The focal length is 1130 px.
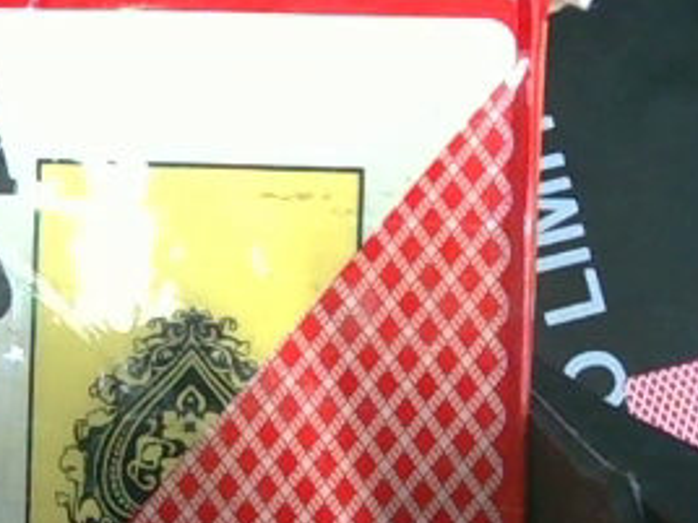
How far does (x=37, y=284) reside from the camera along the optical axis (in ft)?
0.34

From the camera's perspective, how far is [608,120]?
406 millimetres

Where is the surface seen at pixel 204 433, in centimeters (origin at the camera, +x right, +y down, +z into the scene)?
(-1.4, 1.6, 10.6)

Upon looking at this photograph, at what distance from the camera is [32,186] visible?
105 mm

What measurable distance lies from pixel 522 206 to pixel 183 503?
0.138ft

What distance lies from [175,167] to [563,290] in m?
0.31

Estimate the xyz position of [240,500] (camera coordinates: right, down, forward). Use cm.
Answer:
(-1.0, 2.2, 10.6)

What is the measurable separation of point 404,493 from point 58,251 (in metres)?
0.04

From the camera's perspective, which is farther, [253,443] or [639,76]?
[639,76]

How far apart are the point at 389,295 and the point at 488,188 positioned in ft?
0.04

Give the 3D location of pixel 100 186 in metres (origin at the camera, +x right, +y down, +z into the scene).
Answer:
(-0.024, -0.007, 0.106)

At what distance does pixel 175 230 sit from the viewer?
106 millimetres

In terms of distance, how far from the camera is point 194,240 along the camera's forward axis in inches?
4.19

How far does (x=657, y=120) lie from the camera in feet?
1.34

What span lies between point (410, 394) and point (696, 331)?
1.049 ft

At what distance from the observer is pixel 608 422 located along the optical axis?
0.11m

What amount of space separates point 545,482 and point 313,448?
0.02m

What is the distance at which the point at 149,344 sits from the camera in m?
0.11

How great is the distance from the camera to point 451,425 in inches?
4.24
